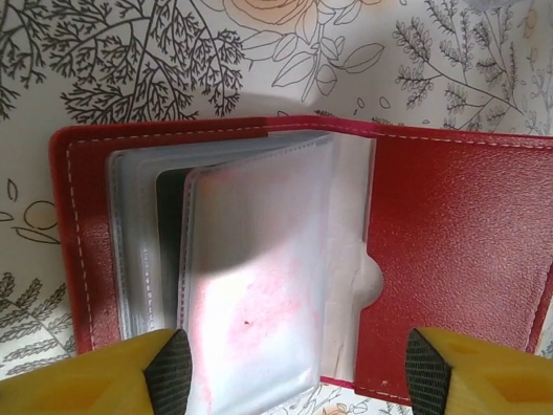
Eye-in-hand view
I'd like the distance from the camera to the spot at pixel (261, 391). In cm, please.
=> 13 cm.
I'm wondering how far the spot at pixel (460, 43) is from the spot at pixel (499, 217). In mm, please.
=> 93 mm.
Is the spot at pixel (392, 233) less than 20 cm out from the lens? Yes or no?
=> Yes.
